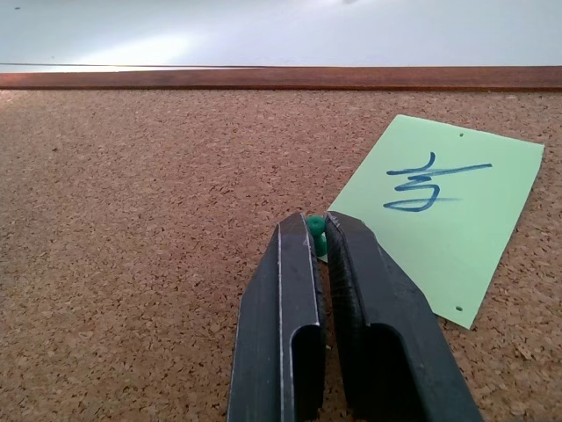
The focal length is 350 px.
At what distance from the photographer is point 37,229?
0.448 feet

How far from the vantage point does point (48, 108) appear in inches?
8.14

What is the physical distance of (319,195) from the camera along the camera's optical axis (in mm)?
124

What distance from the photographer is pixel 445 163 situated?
0.124m

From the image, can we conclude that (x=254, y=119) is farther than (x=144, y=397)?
Yes

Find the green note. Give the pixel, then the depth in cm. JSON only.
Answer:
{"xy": [439, 212], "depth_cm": 11.1}

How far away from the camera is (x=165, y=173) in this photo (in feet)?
0.481

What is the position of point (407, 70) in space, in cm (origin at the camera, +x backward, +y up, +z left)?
(-16.5, 6.7, -6.3)

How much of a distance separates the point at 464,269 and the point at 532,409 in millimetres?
35

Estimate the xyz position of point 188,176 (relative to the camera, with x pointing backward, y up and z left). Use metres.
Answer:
(-0.143, 0.014, 0.036)

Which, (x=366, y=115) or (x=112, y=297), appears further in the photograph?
(x=366, y=115)

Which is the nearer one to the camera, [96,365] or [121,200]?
[96,365]

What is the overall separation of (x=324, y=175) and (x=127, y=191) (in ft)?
0.264

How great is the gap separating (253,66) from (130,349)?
0.573ft

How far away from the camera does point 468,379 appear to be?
0.079m

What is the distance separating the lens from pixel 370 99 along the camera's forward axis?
158 mm

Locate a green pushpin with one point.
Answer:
[314, 222]

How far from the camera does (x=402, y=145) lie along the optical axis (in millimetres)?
134

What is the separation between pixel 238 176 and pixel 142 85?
0.351ft
